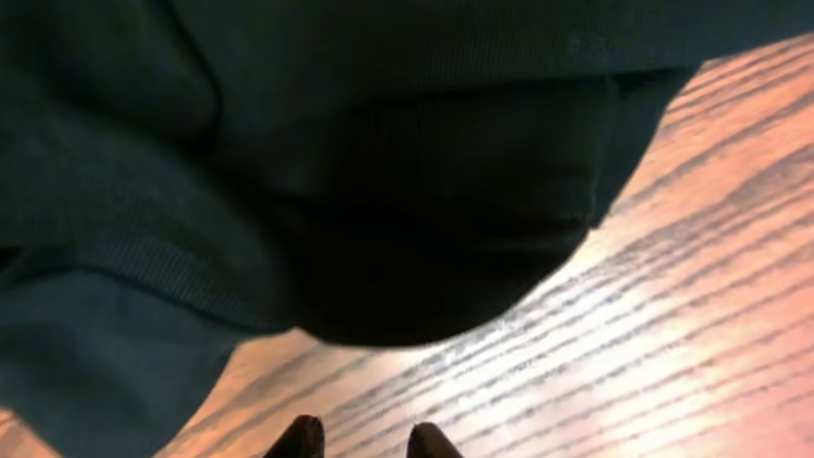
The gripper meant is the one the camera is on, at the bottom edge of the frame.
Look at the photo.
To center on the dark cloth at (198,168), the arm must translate left.
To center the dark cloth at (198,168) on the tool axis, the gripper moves 39 millimeters to the left and 41 millimeters up.
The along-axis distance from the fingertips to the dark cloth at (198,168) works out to 43 millimeters.
